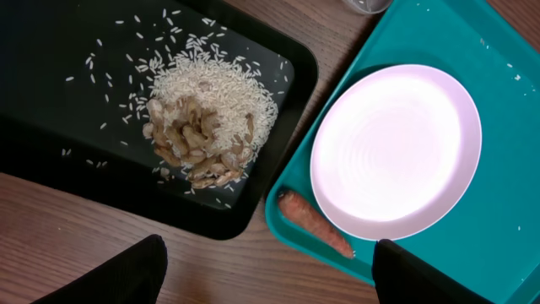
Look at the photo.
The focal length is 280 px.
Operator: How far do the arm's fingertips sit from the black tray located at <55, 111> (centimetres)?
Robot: 24.4 centimetres
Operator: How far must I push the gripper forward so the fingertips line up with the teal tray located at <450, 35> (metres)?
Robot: 0.224 metres
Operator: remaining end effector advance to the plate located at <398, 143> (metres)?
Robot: 0.193 metres
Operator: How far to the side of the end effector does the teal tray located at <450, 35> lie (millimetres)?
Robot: Right 180 millimetres
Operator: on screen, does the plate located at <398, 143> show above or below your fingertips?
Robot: Above
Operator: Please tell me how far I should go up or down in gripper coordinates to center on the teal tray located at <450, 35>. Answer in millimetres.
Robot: Up 59 millimetres
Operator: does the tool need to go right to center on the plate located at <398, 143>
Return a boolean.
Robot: True
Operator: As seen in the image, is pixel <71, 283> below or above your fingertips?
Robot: Below
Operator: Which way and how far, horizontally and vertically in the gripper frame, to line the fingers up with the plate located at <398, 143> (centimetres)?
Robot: Right 13.6 centimetres, down 4.6 centimetres
